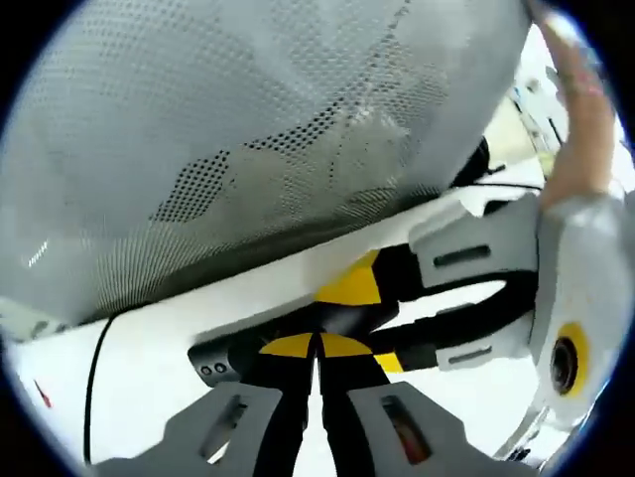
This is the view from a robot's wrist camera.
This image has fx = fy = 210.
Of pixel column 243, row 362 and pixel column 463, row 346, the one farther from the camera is pixel column 243, row 362.
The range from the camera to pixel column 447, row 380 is 16.6 cm.
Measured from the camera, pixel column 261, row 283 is 13.9 cm away.
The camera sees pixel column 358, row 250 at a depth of 15.5 cm.
